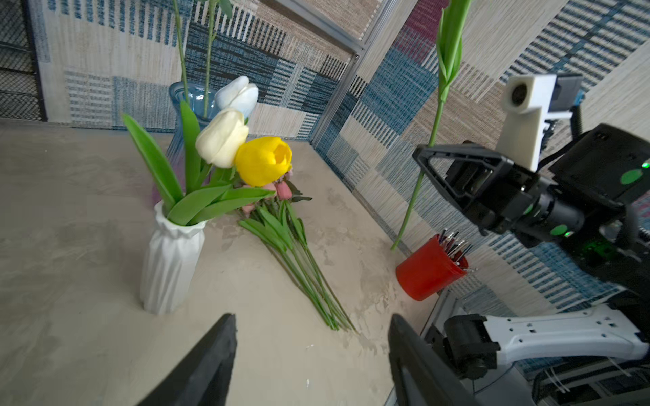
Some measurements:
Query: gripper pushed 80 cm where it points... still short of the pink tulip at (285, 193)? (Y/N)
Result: N
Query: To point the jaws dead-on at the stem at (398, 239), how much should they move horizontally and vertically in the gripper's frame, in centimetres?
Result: To center the stem at (398, 239) on the tool axis, the gripper moves 16.9 cm right and 18.9 cm down.
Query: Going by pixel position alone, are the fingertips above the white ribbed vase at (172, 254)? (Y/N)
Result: N.
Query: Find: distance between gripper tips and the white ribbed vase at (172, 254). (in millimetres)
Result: Measured from the fingertips, the white ribbed vase at (172, 254) is 214 mm away.
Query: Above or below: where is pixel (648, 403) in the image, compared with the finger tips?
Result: In the image, pixel (648, 403) is below the finger tips.
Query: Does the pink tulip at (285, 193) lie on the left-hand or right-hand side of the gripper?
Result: Relative to the end effector, the pink tulip at (285, 193) falls on the left.
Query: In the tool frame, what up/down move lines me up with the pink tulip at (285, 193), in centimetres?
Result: The up/down offset of the pink tulip at (285, 193) from the tool axis, in the end effector's frame, is 14.7 cm down.
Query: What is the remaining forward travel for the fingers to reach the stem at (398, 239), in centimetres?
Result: The gripper's remaining advance to be level with the stem at (398, 239) is 31.0 cm.
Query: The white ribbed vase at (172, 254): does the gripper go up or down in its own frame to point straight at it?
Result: For pointing at the white ribbed vase at (172, 254), the required vertical shift in gripper coordinates is down.
